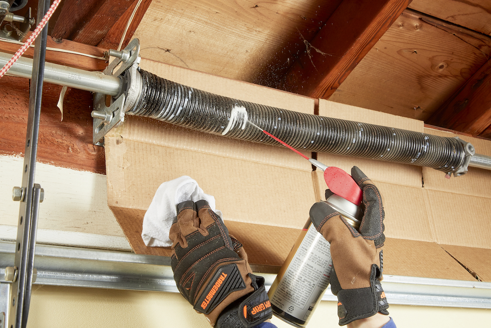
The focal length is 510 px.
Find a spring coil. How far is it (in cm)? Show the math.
Location: (293, 126)
Opposite edges: (140, 99), (462, 158)
Size in the image = sqrt((462 - 140)^2 + (158 - 99)^2) = 327 px
Actual size: about 64.4 cm
Distance = focal length * actual size / size in the image = 510 * 64.4 / 327 = 100.4 cm
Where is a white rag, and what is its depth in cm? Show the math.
Location: (169, 209)
Opposite edges: (143, 240), (195, 181)
Size in the image = sqrt((195 - 143)^2 + (240 - 181)^2) = 79 px
Actual size: about 12.4 cm
Distance = focal length * actual size / size in the image = 510 * 12.4 / 79 = 80.1 cm
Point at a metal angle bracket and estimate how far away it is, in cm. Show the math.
Location: (125, 96)
Opposite edges: (97, 145), (137, 39)
Size in the image = sqrt((137 - 97)^2 + (145 - 39)^2) = 113 px
Actual size: about 18.9 cm
Distance = focal length * actual size / size in the image = 510 * 18.9 / 113 = 85.3 cm
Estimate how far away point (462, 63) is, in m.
1.354
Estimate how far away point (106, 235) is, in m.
0.834
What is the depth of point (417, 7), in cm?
119.9
